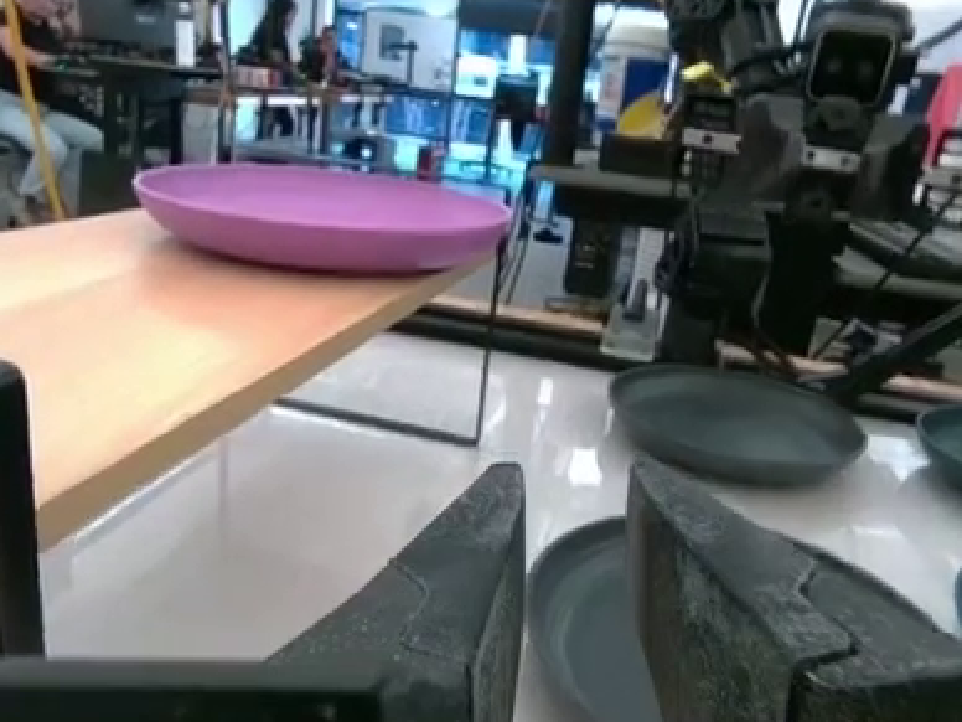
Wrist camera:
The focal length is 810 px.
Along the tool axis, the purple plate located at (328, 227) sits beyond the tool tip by 25.6 centimetres.
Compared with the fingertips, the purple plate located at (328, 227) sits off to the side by 8.7 centimetres left.
